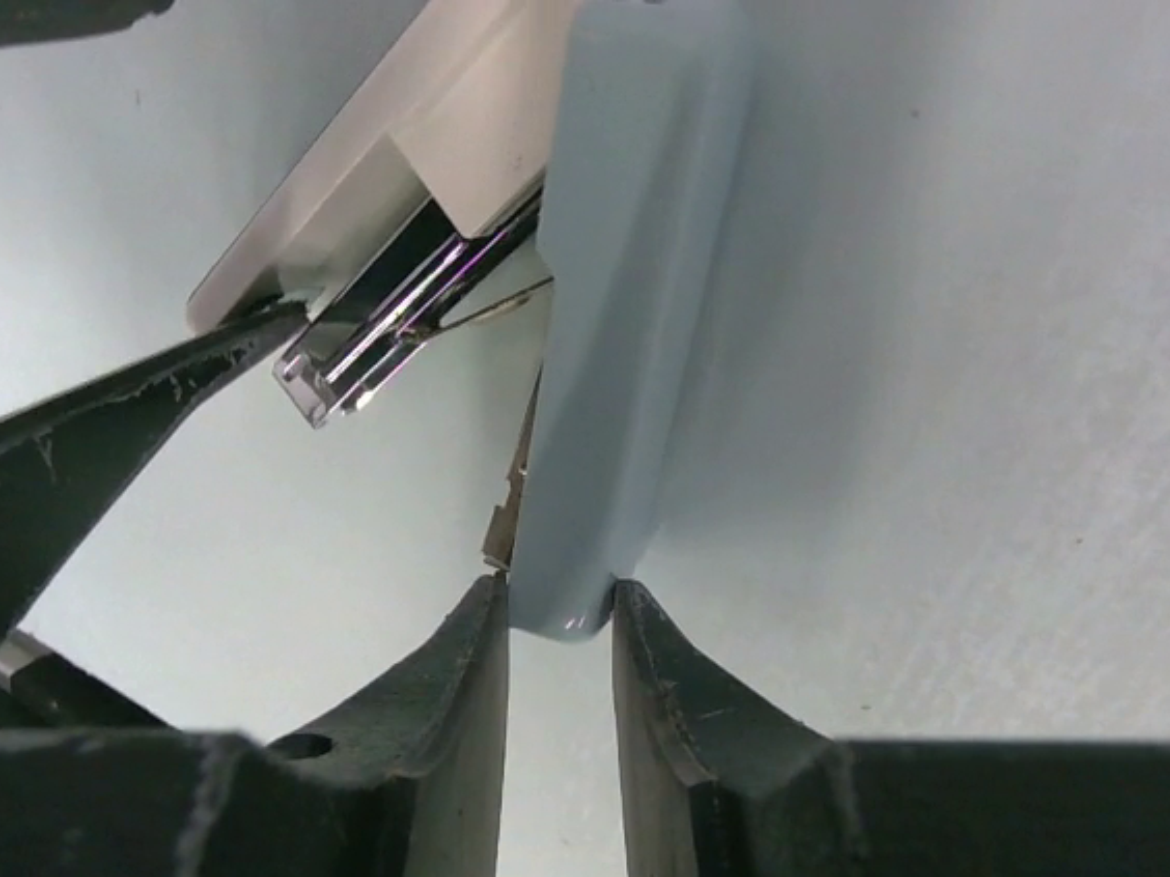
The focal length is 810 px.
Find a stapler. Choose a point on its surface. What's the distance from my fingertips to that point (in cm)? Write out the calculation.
Where the fingertips would meet: pixel (563, 595), depth ≈ 14.9 cm
Stapler: pixel (571, 129), depth ≈ 10.7 cm
Ahead = object depth - fingertip depth = 10.7 - 14.9 = -4.2 cm
Right of the fingertips ≈ 0.1 cm
Down from the fingertips ≈ -6.6 cm
Straight-line distance = √(ahead² + right² + down²) = √((-4.2)² + 0.1² + (-6.6)²) = 7.8 cm
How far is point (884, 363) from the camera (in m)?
0.129
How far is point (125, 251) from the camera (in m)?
0.190
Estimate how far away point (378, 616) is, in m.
0.196
